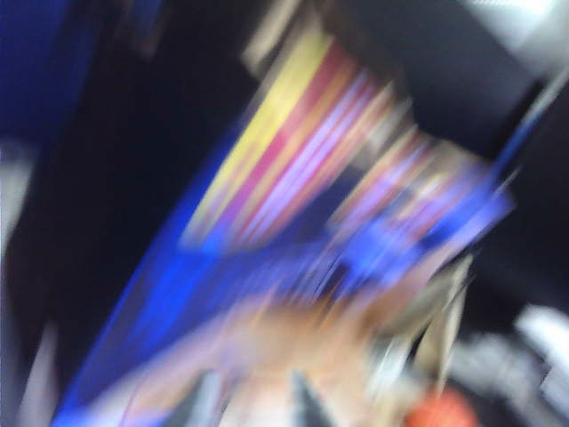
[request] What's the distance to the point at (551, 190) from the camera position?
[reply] approx. 27.8 inches
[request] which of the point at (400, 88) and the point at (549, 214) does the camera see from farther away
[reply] the point at (549, 214)
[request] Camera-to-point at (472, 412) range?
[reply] approx. 24.7 inches
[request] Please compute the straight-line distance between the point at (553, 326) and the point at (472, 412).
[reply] approx. 9.9 inches
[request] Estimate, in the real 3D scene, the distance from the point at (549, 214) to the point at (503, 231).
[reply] approx. 3.1 inches
